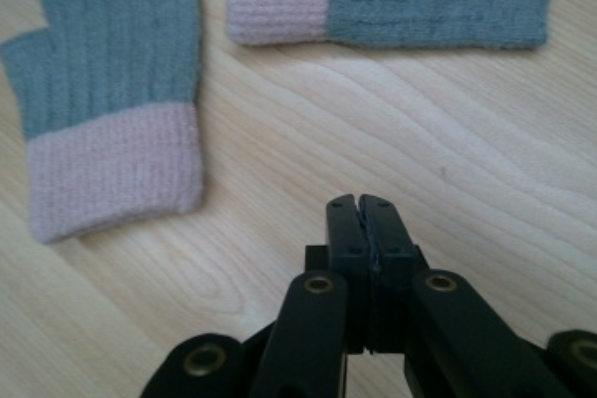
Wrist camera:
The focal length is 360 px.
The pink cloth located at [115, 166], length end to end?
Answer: I'd put the pink cloth located at [115, 166] at 0.079 m.
